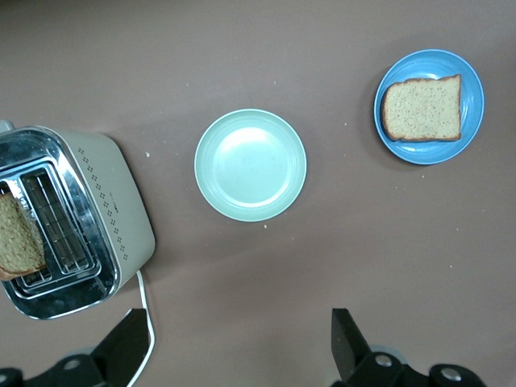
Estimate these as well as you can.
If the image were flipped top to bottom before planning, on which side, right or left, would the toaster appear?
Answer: Left.
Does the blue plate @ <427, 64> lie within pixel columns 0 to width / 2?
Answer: No.
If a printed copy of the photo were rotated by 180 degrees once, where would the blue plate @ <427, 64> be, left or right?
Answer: Left.
